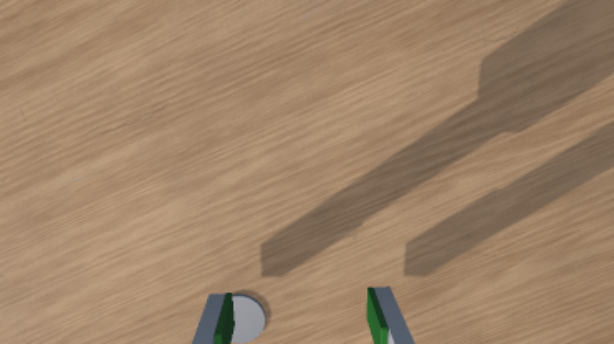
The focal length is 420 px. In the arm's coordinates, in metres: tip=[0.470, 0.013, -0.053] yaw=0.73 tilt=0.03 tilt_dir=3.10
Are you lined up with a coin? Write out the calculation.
Coin: at (247, 318)
Spot straight below the gripper: (300, 288)
Offset right in the picture ≈ -0.022 m
Offset up in the picture ≈ -0.011 m
Picture right, in the arm's axes = (cos(yaw), sin(yaw)) = (cos(0.73), sin(0.73)) = (0.745, 0.667)
Picture up, in the arm's axes = (-sin(yaw), cos(yaw)) = (-0.667, 0.745)
Move = offset right × picture right + offset up × picture up = -0.022 × (0.745, 0.667) + (-0.011) × (-0.667, 0.745) = (-0.009, -0.023) m
New position = tip + move = (0.470, 0.013) + (-0.009, -0.023) = (0.461, -0.010) m
Length of the move = √((-0.009)² + (-0.023)²) = 0.025 m
Lined up (within 0.02 m)? 0.025 ≥ 0.02, so no
